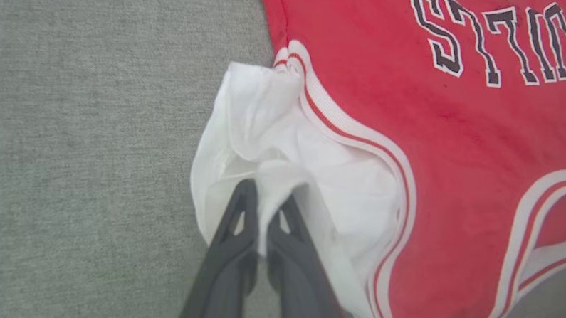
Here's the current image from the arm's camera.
<question>Check whether the distance from the camera to the point at [349, 25] is below 100 mm.
(a) Yes
(b) No</question>
<answer>b</answer>
<question>Please determine how far apart the point at [178, 168] and the point at [349, 25] are.
(a) 27 mm
(b) 277 mm
(c) 59 mm
(d) 128 mm</question>
<answer>d</answer>
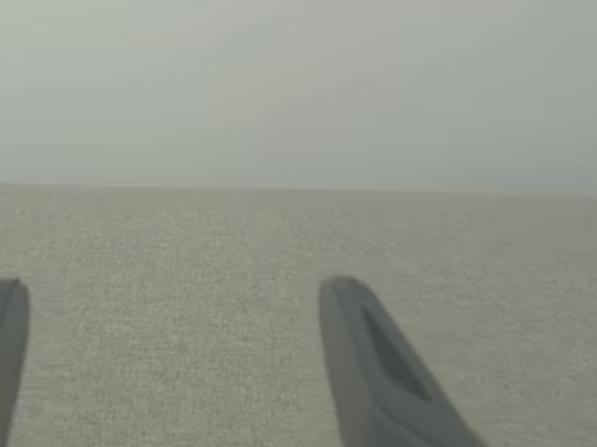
<question>Check whether the distance from the camera to the point at [197, 432] is below 200 mm.
(a) Yes
(b) No</question>
<answer>b</answer>
<question>Please determine how far apart the point at [525, 313] and the point at [567, 23] are.
(a) 241 mm
(b) 400 mm</question>
<answer>b</answer>
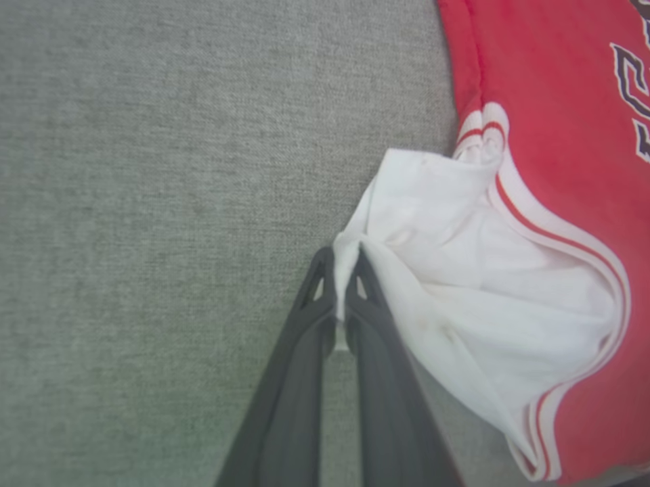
<question>Check whether the distance from the camera to the point at [457, 125] is below 70 mm.
(a) Yes
(b) No</question>
<answer>b</answer>
<question>Please determine how far apart the point at [67, 87] and the point at [155, 312] are.
(a) 78 mm
(b) 110 mm</question>
<answer>a</answer>
